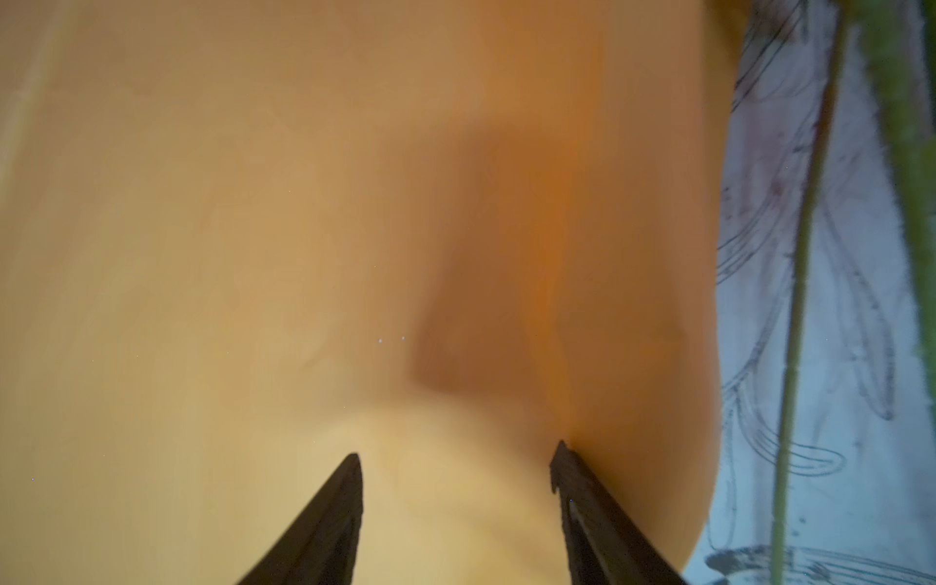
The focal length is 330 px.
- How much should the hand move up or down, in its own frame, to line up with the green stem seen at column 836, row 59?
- up by 3.9 inches
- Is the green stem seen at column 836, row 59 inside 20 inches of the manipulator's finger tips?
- yep
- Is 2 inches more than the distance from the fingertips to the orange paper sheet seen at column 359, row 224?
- nope
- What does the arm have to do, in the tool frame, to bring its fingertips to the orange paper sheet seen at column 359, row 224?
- left by 1.4 inches, up by 2.1 inches, forward by 2.1 inches
